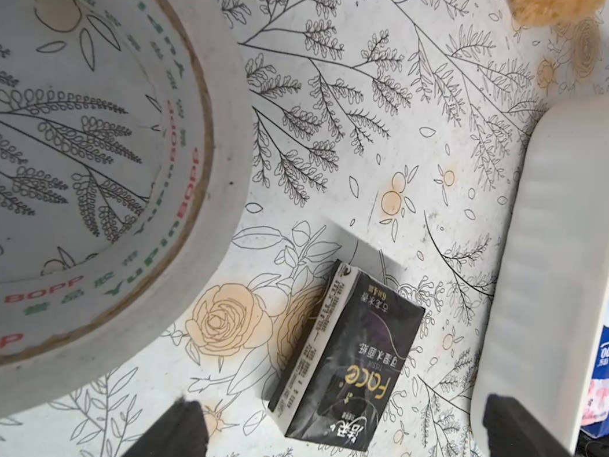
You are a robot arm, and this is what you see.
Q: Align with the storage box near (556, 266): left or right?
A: Right.
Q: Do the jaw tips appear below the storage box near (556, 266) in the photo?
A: Yes.
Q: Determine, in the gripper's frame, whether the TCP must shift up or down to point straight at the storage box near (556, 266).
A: Down.
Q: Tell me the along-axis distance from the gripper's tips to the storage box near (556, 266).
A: 110 mm.
